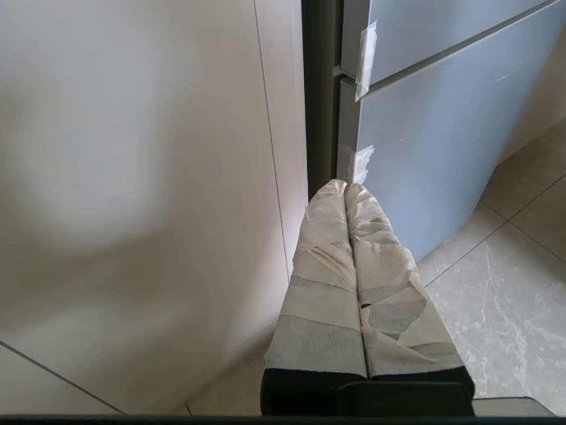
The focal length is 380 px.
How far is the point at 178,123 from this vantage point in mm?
478

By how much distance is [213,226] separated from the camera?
2.100 ft

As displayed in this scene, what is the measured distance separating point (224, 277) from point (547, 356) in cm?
95.3

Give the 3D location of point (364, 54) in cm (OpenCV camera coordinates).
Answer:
(10.5, -20.3, 49.0)

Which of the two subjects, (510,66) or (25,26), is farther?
(510,66)

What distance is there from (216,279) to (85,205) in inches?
12.66

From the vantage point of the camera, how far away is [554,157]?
149.1cm

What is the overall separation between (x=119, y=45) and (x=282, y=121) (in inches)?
10.08

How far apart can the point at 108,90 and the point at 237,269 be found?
443mm

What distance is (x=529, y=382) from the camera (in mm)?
999

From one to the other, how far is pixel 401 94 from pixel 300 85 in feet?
0.507

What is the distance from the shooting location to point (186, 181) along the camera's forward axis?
1.783 ft

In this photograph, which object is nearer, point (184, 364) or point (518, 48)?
point (518, 48)

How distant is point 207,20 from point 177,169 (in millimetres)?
188

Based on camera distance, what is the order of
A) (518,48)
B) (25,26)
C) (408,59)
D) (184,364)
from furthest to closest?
(184,364) > (518,48) > (408,59) > (25,26)

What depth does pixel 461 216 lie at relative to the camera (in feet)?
3.947

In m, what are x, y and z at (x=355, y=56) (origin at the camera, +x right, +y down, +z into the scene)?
(0.095, -0.205, 0.503)

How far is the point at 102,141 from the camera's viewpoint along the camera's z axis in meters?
0.435

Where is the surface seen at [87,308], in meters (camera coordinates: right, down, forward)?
(-0.287, 0.141, 0.588)

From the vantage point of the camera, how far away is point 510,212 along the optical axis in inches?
52.86

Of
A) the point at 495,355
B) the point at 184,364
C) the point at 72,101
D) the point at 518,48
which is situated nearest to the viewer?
the point at 72,101

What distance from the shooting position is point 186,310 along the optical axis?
75.4cm

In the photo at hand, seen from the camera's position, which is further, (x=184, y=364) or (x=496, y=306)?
(x=496, y=306)
